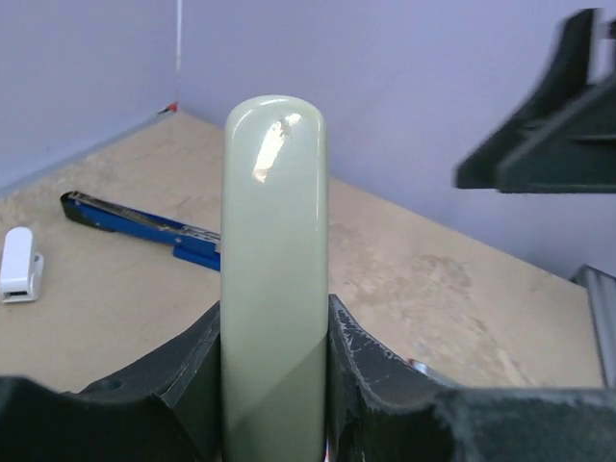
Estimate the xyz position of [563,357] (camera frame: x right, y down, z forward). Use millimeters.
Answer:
(299, 148, 482)

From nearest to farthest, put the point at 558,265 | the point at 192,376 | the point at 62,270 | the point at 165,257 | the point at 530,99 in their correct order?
the point at 192,376, the point at 530,99, the point at 62,270, the point at 165,257, the point at 558,265

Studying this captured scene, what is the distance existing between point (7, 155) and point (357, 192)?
469 mm

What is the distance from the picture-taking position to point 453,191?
630 mm

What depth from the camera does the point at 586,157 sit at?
184 millimetres

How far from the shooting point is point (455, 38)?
525mm

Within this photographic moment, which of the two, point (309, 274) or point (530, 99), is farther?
point (530, 99)

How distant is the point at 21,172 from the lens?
1.684ft

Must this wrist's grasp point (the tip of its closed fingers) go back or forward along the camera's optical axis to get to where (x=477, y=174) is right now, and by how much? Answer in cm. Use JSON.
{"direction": "forward", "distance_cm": 9.1}

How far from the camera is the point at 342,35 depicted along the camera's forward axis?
0.579m

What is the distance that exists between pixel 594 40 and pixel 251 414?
266mm

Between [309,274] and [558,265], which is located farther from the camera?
[558,265]

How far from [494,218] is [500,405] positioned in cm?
65.3

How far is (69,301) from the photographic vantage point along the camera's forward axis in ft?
1.269

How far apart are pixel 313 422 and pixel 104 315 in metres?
0.345

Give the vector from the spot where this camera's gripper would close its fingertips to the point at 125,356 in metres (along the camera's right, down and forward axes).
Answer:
(-0.151, 0.084, 0.212)

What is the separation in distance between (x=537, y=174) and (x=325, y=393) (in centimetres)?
14.5

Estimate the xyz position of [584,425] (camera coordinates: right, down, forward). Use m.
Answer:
(0.021, 0.015, 0.032)

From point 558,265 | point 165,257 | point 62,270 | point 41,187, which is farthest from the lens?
point 558,265

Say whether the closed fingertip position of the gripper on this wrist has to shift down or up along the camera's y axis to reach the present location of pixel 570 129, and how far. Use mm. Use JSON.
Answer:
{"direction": "up", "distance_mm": 71}

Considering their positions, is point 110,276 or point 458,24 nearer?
point 110,276

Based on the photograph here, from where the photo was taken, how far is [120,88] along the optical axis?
613mm

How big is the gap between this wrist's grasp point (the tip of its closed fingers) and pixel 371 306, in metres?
0.341

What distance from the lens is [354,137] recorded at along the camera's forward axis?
649 mm

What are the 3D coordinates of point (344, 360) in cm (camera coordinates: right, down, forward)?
(0.8, 2.8, 8.9)

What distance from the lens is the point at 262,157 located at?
0.345 feet

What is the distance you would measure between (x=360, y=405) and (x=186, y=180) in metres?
0.546
